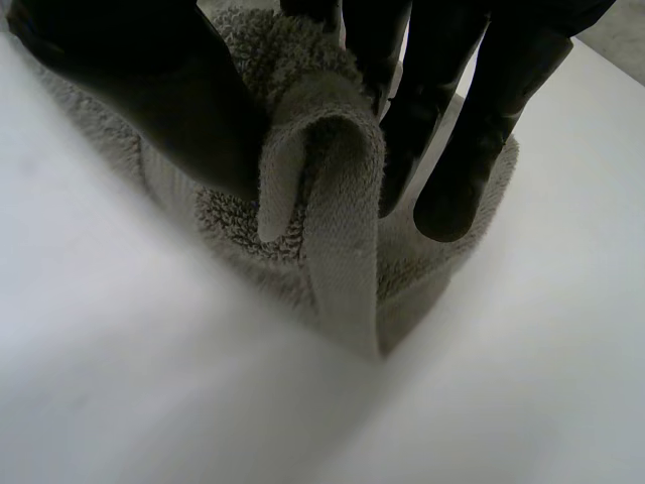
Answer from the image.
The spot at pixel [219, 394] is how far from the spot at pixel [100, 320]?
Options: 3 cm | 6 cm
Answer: 6 cm
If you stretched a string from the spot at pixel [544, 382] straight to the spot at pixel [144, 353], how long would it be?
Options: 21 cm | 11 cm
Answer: 21 cm
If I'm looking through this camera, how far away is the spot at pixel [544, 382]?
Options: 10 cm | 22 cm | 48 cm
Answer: 22 cm
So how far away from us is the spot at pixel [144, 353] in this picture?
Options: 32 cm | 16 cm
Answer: 16 cm
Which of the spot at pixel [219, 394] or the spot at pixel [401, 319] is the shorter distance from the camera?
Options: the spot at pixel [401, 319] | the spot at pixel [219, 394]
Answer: the spot at pixel [219, 394]
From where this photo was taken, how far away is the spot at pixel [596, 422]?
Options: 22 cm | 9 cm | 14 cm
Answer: 22 cm
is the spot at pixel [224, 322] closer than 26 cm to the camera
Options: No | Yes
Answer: Yes
